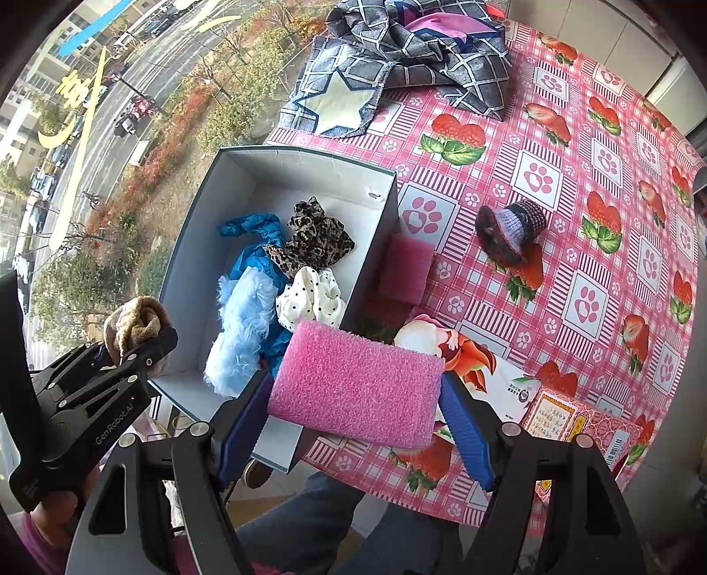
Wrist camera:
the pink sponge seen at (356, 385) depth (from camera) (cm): 10.5
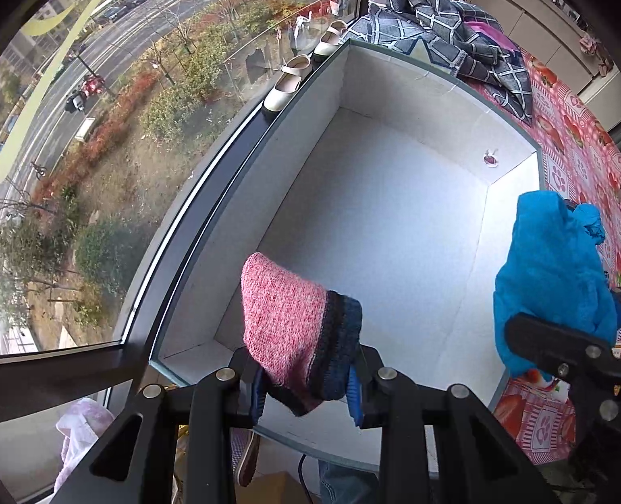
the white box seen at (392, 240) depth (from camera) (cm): 21.6
